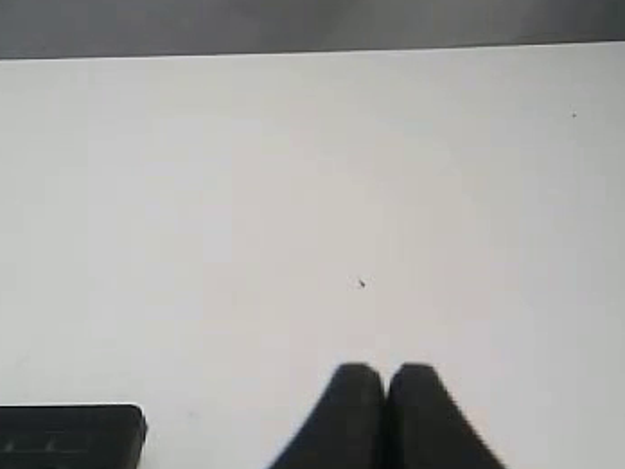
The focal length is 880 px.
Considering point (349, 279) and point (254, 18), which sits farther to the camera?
point (254, 18)

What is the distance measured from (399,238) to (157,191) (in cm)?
15.1

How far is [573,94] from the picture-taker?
59.7 cm

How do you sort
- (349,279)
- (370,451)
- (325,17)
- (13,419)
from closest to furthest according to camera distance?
(370,451) < (13,419) < (349,279) < (325,17)

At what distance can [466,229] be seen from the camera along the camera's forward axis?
0.468m

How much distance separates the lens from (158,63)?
26.96 inches

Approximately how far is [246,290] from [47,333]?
0.093m

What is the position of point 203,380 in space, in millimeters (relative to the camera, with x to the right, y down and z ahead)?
(-47, 63, 386)

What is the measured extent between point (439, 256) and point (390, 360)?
8.2 cm

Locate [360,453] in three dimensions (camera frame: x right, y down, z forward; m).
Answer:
(0.005, 0.022, 0.090)

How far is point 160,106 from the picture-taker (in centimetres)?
61.8

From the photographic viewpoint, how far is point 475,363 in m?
0.379

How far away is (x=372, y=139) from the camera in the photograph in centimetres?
56.1

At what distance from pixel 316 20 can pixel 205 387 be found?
619mm

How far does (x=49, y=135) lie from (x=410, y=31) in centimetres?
45.8

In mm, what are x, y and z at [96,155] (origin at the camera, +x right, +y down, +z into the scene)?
(-135, -50, 567)

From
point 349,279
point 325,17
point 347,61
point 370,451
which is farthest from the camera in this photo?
point 325,17

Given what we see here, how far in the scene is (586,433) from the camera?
341mm

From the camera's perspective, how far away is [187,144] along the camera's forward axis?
1.871ft

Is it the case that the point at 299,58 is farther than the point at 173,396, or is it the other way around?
the point at 299,58

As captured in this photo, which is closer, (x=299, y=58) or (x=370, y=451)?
(x=370, y=451)

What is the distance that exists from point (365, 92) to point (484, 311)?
25.5 centimetres

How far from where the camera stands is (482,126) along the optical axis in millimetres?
565
